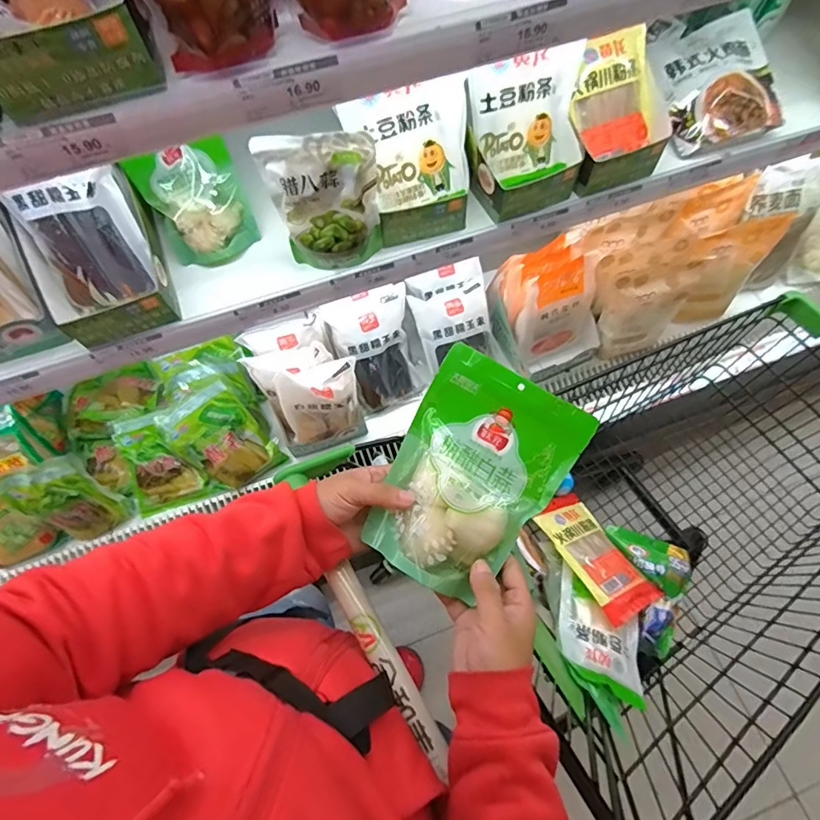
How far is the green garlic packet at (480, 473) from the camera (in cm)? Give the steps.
Endpoints: (530, 380), (416, 582)
True size ≈ 20.8 cm
Size in the image = √((530 − 416)² + (582 − 380)²) = 232 px
Focal length ≈ 500 px
Depth = focal length × true size ÷ size in the image = 500 × 20.8 ÷ 232 = 44.8 cm
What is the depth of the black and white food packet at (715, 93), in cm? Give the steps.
Endpoints: (679, 21), (715, 150)
True size ≈ 21.6 cm
Size in the image = √((715 − 679)² + (150 − 21)²) = 134 px
Depth = focal length × true size ÷ size in the image = 500 × 21.6 ÷ 134 = 80.6 cm
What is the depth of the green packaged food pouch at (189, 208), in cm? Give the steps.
Endpoints: (169, 147), (216, 266)
True size ≈ 18.4 cm
Size in the image = √((216 − 169)² + (266 − 147)²) = 128 px
Depth = focal length × true size ÷ size in the image = 500 × 18.4 ÷ 128 = 71.9 cm
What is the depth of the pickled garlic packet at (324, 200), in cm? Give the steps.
Endpoints: (316, 133), (316, 268)
True size ≈ 17.9 cm
Size in the image = 268 − 133 = 135 px
Depth = focal length × true size ÷ size in the image = 500 × 17.9 ÷ 135 = 66.3 cm
